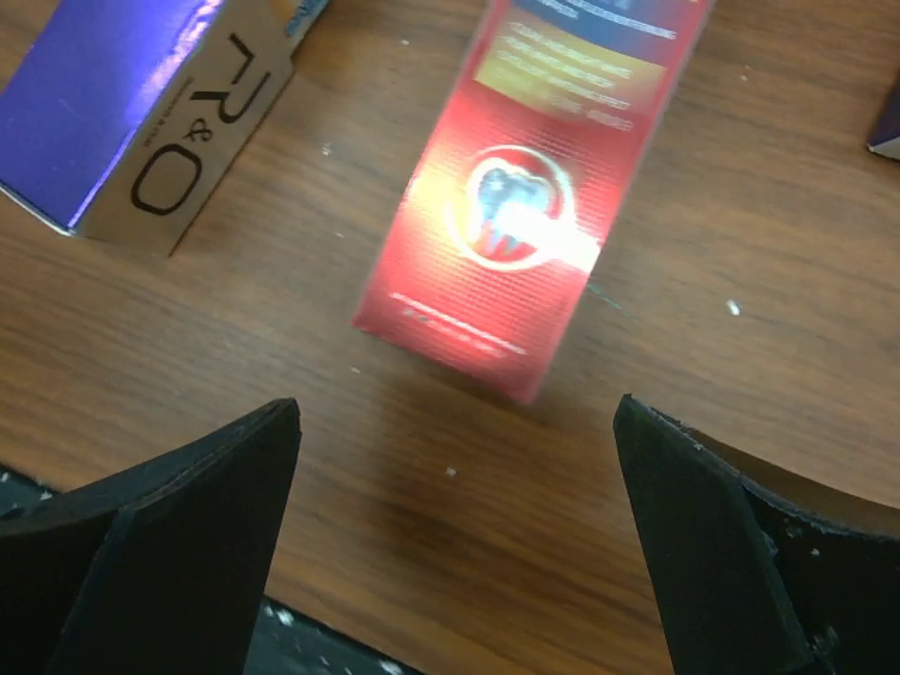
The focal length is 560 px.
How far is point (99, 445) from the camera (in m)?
0.204
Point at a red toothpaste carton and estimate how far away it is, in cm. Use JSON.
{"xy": [511, 204], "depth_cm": 15.1}
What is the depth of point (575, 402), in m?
0.190
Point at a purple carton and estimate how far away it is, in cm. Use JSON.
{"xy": [135, 99], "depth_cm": 15.2}
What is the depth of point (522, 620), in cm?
19.2
